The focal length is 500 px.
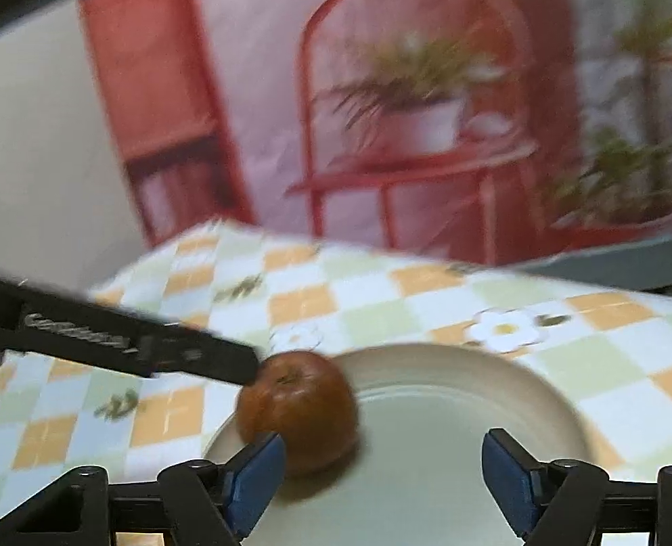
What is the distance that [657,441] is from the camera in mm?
215

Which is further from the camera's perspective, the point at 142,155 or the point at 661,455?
the point at 142,155

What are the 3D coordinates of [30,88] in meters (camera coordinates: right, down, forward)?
(-0.745, -0.458, 1.002)

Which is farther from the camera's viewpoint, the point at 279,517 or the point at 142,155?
the point at 142,155

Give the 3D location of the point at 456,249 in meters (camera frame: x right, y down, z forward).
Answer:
(0.231, -0.046, 0.957)

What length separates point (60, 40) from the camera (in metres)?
0.967

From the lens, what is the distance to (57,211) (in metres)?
1.130

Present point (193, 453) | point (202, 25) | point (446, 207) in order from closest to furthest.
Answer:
point (193, 453), point (202, 25), point (446, 207)

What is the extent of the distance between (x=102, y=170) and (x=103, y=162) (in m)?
0.020

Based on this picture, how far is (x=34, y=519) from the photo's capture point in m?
0.065

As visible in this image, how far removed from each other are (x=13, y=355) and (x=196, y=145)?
48.2 cm

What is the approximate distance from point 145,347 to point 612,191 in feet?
3.336

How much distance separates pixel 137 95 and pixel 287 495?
29.19 inches

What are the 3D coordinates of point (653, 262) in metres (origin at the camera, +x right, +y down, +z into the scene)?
(0.741, -0.039, 1.021)

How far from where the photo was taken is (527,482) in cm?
9.2

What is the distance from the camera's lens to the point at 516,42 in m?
0.792

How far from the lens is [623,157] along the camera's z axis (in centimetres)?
89.6

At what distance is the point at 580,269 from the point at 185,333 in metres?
1.005

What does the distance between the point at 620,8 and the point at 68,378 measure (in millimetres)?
1049

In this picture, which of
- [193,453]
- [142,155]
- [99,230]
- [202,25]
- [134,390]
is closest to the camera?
[193,453]

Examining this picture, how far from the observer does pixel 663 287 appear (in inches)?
42.01

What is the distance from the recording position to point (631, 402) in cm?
24.5

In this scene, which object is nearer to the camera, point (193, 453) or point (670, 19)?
point (193, 453)
